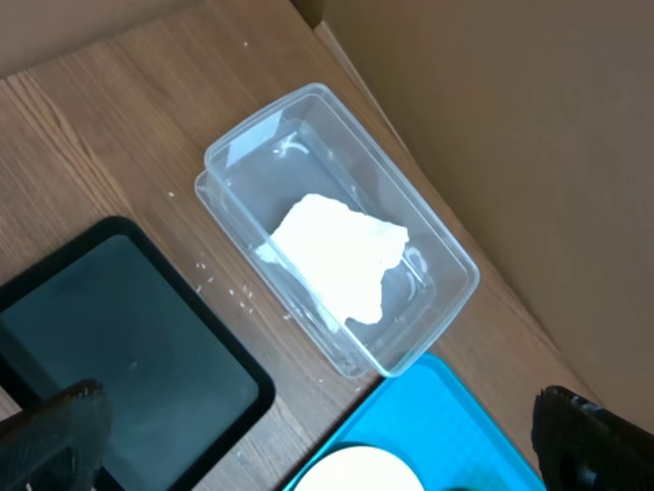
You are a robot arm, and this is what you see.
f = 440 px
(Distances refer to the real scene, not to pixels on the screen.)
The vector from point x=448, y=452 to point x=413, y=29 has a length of 55.8 cm.
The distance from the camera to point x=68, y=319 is 45.9 cm.
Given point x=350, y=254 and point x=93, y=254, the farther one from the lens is point x=350, y=254.
